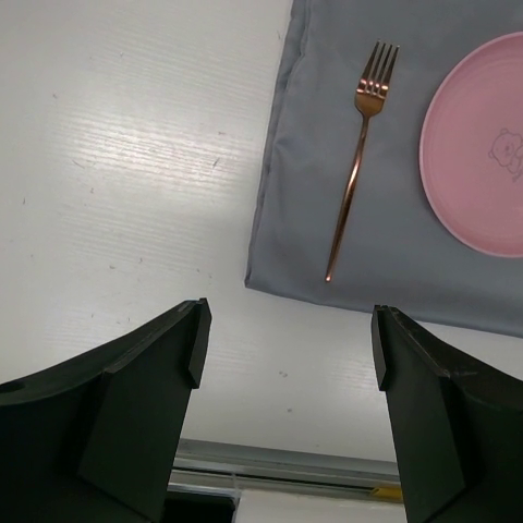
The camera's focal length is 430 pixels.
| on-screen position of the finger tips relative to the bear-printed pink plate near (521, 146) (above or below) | Below |
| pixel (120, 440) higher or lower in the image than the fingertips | Lower |
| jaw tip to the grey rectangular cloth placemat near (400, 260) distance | 0.282 meters |
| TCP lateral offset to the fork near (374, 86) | Right: 0.065 meters |
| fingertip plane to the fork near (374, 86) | 0.282 meters |
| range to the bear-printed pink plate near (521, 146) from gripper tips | 0.358 meters |
